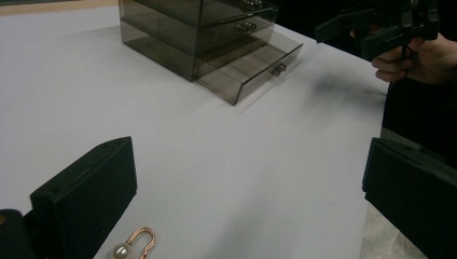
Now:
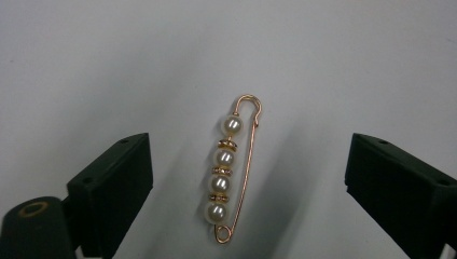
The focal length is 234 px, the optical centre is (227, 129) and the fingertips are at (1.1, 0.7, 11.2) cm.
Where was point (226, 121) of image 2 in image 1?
[116, 247]
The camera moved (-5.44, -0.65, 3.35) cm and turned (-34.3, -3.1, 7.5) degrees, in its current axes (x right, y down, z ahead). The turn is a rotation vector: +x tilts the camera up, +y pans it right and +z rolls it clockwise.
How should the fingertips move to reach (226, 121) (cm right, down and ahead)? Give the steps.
Match in image 1: (116, 247)
Lens distortion: small
Corrected for the turn = (116, 247) rotated by (34.3, 3.1, -7.5) degrees = (148, 108)
Parallax in x = 148 - 226 = -78 px
Pixels from centre = 148 - 227 = -79 px
Depth = (focal length * move right - pixels from centre * move ahead) / parallax = (234 * (-5.44) - (-79) * 3.35) / (-78) = (-1272.96 - (-264.65)) / (-78) = -1008.31 / (-78) = 12.9 cm
Right of the camera = (x - centre x) * depth / focal length = (226 - 227) * 12.9 / 234 = -0.1 cm
Down from the camera = (y - centre y) * depth / focal length = (121 - 129) * 12.9 / 234 = -0.4 cm
From the fingertips = (right, down, depth) - fingertips = (-0.1, -0.4, 12.9) - (1.1, 0.7, 11.2) = (-1.2, -1.1, 1.7) cm
Between the fingers? no
